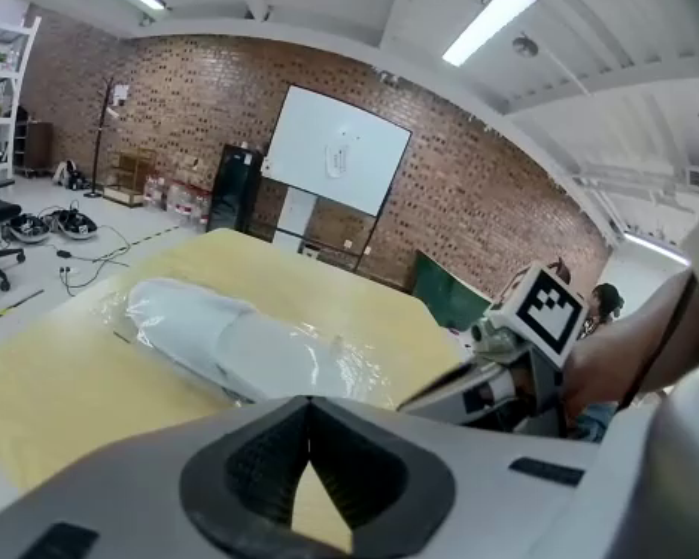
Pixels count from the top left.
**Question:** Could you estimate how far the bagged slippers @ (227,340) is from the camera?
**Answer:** About 8.5 in.

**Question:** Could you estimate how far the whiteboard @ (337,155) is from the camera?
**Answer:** About 75.3 in.

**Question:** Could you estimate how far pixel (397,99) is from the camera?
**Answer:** About 87.5 in.

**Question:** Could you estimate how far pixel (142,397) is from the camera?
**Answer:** About 4.8 in.

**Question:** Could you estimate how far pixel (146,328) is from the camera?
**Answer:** About 7.0 in.

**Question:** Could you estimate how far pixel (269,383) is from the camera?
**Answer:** About 7.9 in.

